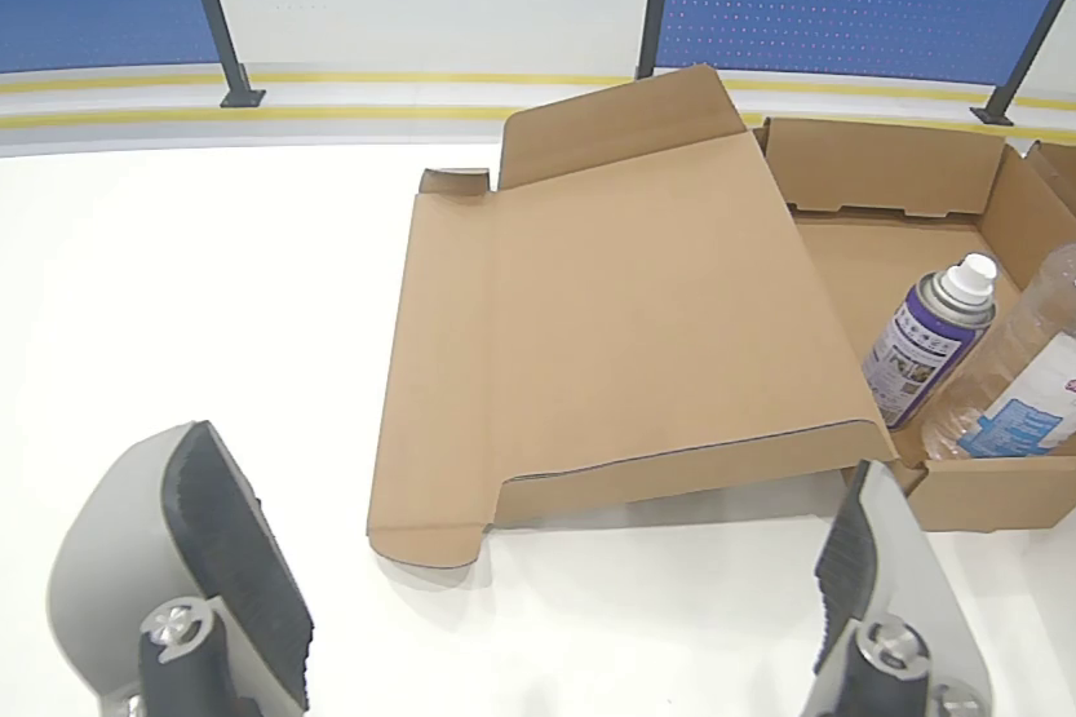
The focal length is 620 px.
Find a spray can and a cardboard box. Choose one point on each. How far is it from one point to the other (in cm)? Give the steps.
Spray can: pixel (946, 311), depth ≈ 31.1 cm
Cardboard box: pixel (612, 326), depth ≈ 38.3 cm
Difference in the image plane ≈ 16.3 cm
Depth difference = 38.3 − 31.1 = 7.2 cm
Distance = √(difference in the image plane² + depth difference²) = √(16.3² + 7.2²) = 17.8 cm
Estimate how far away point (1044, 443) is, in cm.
32.1
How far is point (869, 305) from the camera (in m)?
0.450
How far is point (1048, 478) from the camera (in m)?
0.298
